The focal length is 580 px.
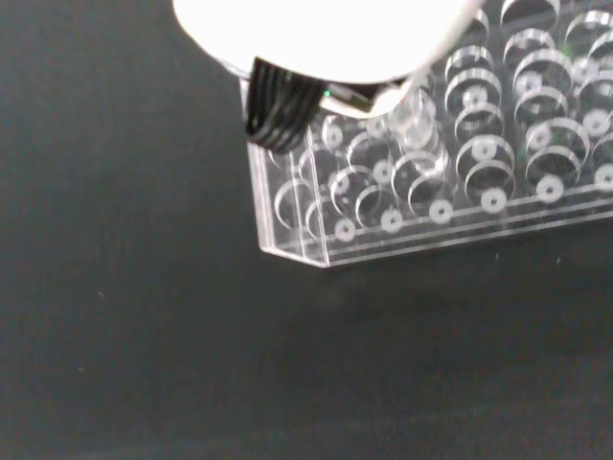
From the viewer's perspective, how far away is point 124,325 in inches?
13.18

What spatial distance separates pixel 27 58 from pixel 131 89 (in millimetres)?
86

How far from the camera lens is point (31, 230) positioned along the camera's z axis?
0.365 m

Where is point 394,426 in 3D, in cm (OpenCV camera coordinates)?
(4.0, 9.3, 27.7)

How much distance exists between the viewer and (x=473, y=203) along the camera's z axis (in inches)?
10.80

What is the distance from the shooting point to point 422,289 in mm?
280

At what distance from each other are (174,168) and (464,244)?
0.545 feet

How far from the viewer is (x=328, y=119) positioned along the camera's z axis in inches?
11.59

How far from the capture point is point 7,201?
374 millimetres

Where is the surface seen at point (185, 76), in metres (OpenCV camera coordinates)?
(-0.071, -0.089, 0.338)

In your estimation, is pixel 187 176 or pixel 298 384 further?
pixel 187 176

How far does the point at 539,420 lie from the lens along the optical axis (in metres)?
0.257

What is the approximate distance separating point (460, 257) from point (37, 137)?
0.269m

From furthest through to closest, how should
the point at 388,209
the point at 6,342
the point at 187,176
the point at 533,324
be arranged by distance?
the point at 6,342 → the point at 187,176 → the point at 388,209 → the point at 533,324

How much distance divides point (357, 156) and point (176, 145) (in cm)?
11.0

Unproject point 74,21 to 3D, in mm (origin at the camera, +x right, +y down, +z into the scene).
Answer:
(-147, -131, 370)

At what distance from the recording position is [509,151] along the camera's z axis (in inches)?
10.68

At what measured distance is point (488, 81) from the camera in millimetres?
277

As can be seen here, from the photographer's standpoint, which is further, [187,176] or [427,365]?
[187,176]

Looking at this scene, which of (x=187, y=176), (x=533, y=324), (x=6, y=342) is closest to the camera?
(x=533, y=324)

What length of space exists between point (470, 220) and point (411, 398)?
0.288ft

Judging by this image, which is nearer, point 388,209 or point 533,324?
point 533,324

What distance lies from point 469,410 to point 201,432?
139 mm
